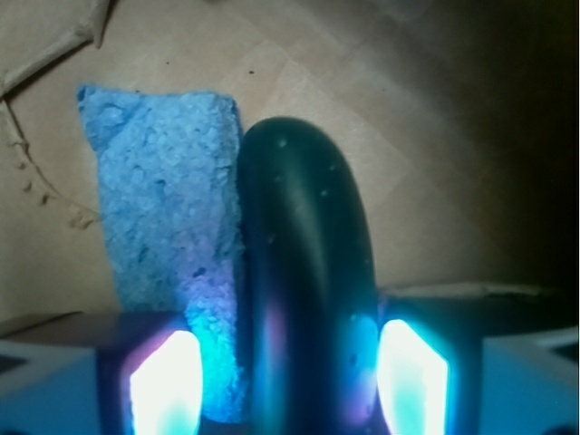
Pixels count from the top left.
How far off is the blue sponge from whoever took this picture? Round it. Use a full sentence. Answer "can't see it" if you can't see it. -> The distance between the camera and the blue sponge comes out to 3 inches.
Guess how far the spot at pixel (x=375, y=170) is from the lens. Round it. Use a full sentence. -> The z-distance from the camera to the spot at pixel (x=375, y=170) is 3 inches.
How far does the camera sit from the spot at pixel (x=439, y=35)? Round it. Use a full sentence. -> Looking through the camera, the spot at pixel (x=439, y=35) is about 4 inches away.
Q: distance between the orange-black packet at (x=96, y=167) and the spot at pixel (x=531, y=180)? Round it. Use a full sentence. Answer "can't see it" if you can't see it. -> can't see it
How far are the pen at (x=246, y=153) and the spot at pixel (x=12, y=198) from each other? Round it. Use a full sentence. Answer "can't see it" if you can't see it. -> can't see it
